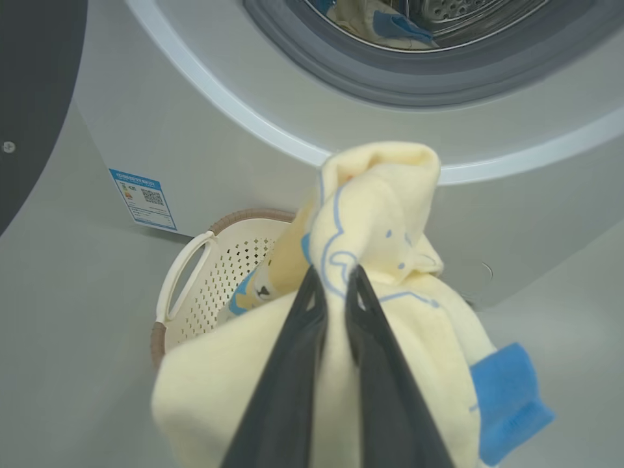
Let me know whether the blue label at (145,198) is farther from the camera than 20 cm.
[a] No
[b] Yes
[b]

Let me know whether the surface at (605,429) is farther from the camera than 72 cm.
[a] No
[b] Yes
[a]

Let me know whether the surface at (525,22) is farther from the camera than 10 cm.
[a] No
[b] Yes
[b]

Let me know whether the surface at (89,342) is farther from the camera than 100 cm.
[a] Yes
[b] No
[b]

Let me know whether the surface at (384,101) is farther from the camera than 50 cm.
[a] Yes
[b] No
[b]

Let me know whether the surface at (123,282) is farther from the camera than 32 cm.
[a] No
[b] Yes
[b]

